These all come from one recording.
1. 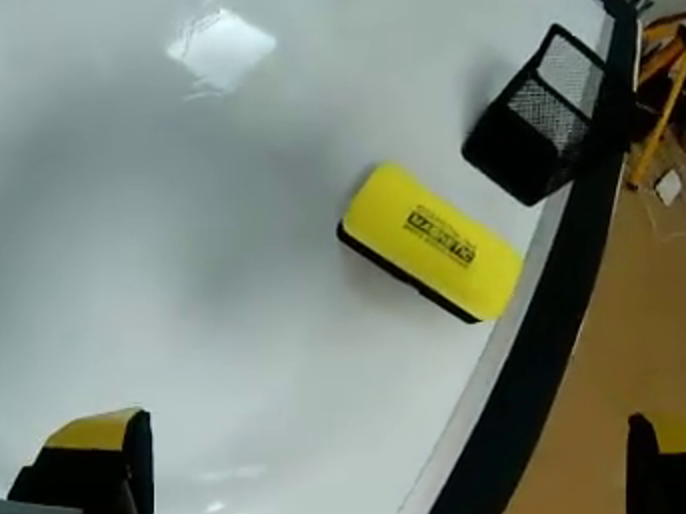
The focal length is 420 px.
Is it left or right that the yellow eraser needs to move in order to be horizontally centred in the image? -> Left.
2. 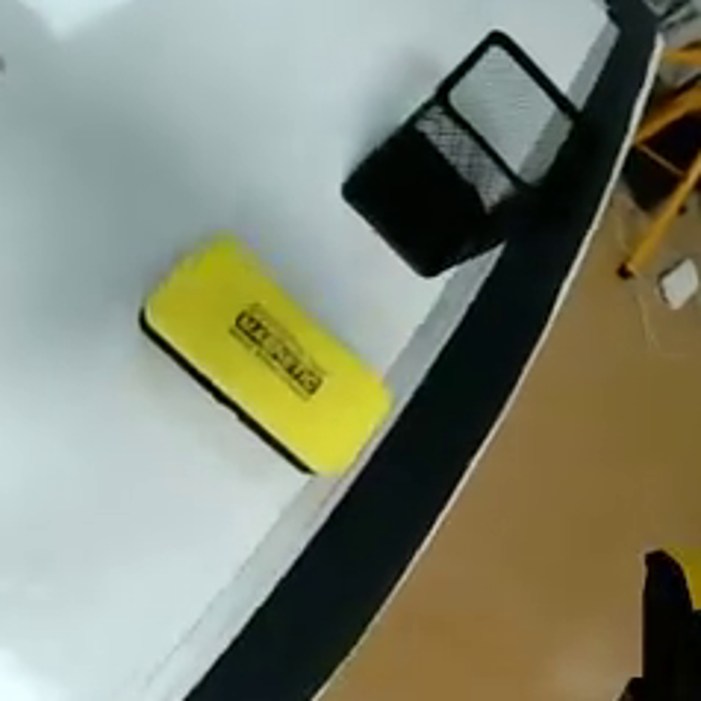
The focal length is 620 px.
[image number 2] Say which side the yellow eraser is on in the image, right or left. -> Left.
